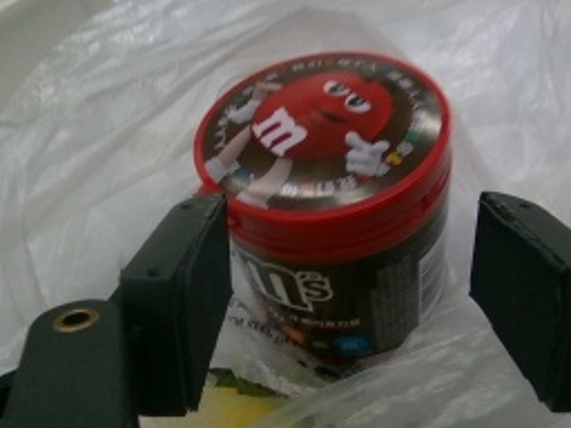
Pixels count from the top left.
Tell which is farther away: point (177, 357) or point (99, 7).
point (99, 7)
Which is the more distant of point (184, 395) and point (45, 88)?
point (45, 88)
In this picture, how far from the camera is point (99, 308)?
70 mm
